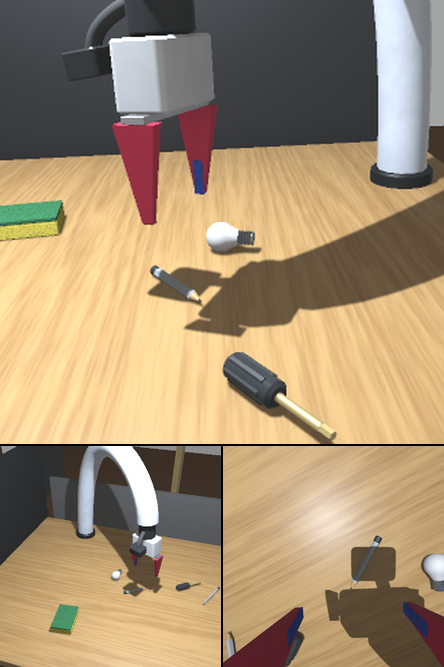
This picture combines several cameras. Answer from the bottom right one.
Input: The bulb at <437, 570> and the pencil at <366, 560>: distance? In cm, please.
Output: About 9.5 cm
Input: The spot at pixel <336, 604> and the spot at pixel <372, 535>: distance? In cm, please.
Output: About 12.3 cm
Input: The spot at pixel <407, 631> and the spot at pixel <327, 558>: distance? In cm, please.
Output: About 17.8 cm
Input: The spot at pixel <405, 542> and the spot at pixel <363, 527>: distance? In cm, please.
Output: About 6.7 cm
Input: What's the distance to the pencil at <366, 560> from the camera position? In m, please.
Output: About 0.198 m
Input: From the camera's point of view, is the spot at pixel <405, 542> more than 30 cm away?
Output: No
